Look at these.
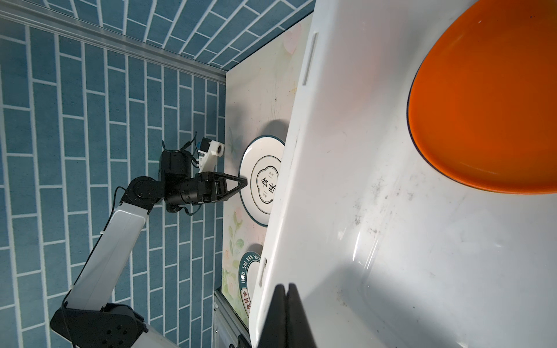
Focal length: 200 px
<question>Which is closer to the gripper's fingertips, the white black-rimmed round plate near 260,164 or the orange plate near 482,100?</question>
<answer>The orange plate</answer>
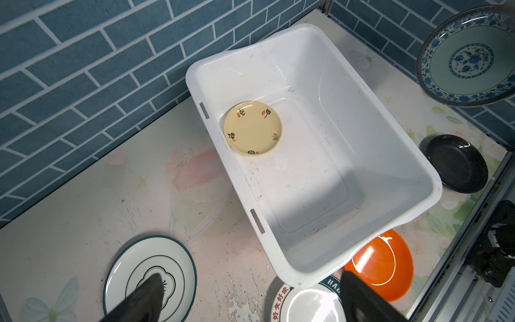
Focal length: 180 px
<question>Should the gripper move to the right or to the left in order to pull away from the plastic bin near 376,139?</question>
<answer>Left</answer>
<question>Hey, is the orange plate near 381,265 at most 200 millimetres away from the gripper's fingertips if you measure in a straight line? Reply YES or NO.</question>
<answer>NO</answer>
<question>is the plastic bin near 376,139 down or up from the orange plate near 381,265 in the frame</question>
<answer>Up</answer>
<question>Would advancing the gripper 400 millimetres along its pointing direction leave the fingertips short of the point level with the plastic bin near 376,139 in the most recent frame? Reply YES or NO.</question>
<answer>NO</answer>
